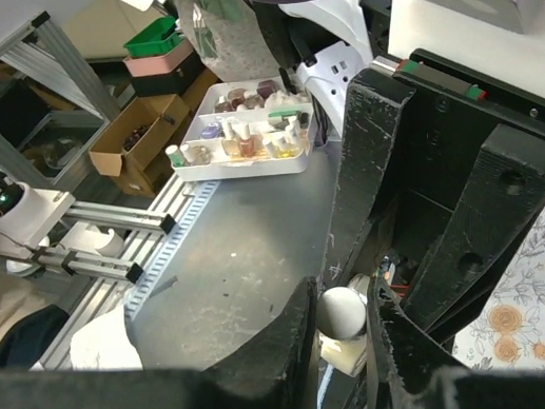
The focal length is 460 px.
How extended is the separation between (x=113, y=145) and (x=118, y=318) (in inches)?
69.66

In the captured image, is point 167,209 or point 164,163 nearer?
point 167,209

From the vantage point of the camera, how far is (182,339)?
685mm

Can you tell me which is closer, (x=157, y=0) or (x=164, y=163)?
(x=157, y=0)

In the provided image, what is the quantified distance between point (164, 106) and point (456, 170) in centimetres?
232.8

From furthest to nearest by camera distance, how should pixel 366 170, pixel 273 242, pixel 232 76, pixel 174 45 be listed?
pixel 174 45 → pixel 232 76 → pixel 273 242 → pixel 366 170

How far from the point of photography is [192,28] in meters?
0.983

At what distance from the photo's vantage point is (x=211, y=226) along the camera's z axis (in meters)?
0.827

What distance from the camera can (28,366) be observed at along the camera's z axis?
0.812 m

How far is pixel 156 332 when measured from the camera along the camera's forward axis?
2.341 feet

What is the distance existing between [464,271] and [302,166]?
692 mm

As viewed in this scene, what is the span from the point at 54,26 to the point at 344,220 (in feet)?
7.704

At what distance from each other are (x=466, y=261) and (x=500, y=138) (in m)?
0.043

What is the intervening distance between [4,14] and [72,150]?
0.770 m

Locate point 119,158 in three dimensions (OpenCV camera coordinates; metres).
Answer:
(-0.673, -0.203, 2.195)

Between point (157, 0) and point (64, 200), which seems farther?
point (64, 200)

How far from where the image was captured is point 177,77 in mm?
2364

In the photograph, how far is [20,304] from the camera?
34.69 inches

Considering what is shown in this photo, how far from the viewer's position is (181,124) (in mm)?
2392

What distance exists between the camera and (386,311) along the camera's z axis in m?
0.105

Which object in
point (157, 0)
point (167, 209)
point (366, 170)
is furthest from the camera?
point (167, 209)

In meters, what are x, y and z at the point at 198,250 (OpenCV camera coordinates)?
(-0.121, 0.078, 0.797)

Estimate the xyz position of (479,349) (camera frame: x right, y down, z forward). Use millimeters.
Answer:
(248, 175, 510)
